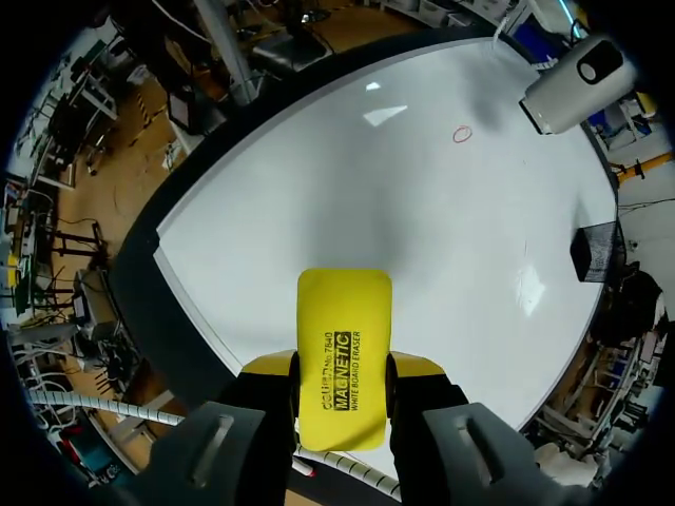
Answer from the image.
The distance between the lens and the spot at pixel (500, 141) is 21.7cm.
The camera depth at the eraser at (343, 353) is 9.4cm.
Looking through the camera, the spot at pixel (325, 259) is about 20.3cm away.
The distance from the camera to the spot at pixel (280, 337) comes out to 19.9cm.
The spot at pixel (363, 92) is at a depth of 21.5cm.
The spot at pixel (377, 216) lies at roughly 20.7cm from the camera.
The distance from the camera to the spot at pixel (435, 361) minus the distance to the spot at pixel (277, 363) comes out to 11.5cm.
